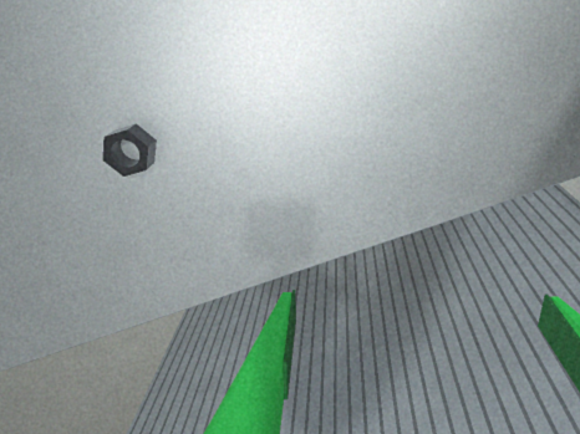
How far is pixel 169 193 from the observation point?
0.456 metres

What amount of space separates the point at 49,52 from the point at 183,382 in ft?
2.479

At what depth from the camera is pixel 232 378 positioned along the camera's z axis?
3.085 feet

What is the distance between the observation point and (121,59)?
405 millimetres

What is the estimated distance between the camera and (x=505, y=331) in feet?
2.428

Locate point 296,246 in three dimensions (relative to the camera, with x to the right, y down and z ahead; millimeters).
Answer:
(7, 29, 469)

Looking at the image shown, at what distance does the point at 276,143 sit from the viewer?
0.425 metres

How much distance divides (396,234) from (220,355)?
67.9 cm

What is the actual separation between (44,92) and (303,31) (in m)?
0.232

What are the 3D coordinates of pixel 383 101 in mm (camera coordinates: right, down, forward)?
(81, -99, 399)

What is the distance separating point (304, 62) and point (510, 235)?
28.57 inches

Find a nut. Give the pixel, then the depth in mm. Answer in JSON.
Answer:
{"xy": [121, 158], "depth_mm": 434}

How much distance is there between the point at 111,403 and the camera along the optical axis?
165.2cm

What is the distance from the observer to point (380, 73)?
1.278 feet

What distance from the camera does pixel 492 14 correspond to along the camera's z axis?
0.361 m
